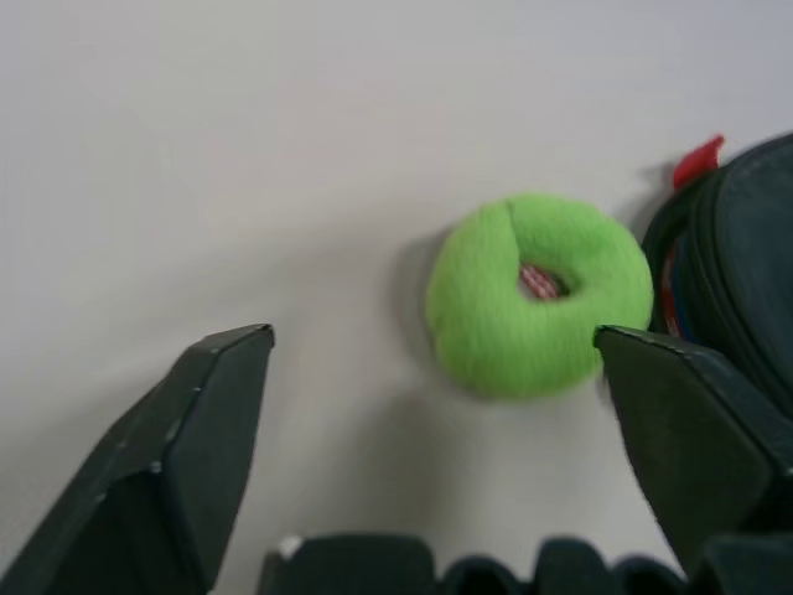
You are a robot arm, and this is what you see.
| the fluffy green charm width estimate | 6.9 cm |
